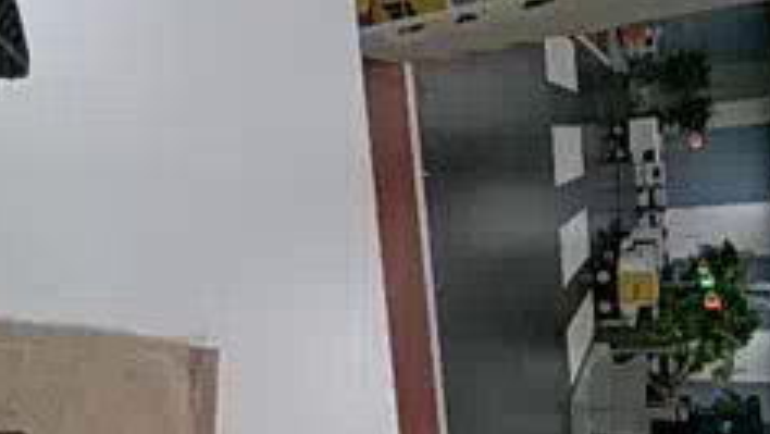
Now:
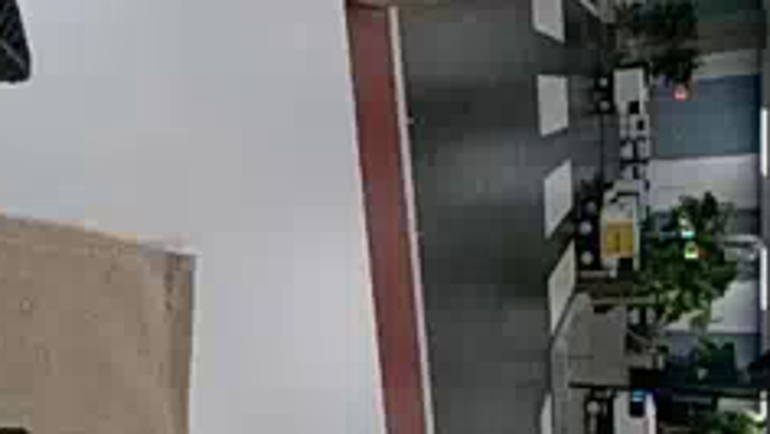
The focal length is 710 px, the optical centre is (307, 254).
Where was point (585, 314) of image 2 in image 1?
[605, 365]
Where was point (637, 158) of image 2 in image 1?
[654, 206]
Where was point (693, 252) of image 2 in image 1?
[714, 301]
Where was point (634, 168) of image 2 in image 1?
[651, 215]
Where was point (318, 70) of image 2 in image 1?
[337, 152]
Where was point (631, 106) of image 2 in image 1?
[646, 154]
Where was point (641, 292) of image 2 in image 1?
[661, 341]
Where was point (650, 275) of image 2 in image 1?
[670, 324]
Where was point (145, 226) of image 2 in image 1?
[167, 320]
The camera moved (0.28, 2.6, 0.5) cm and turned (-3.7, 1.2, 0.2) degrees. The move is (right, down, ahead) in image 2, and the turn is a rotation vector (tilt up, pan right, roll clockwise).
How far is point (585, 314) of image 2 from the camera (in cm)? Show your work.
In image 1: (605, 365)
Lens distortion: small
Corrected for the turn = (605, 365) rotated by (3.7, -1.2, -0.2) degrees = (586, 317)
Shift in y = 317 - 314 = 3 px, too small to triangulate
Estimated depth ≈ 820.7 cm
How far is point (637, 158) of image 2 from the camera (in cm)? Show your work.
In image 1: (654, 206)
Lens distortion: small
Corrected for the turn = (654, 206) rotated by (3.7, -1.2, -0.2) degrees = (638, 159)
Shift in x = 638 - 637 = 1 px, too small to triangulate
Estimated depth ≈ 959.3 cm
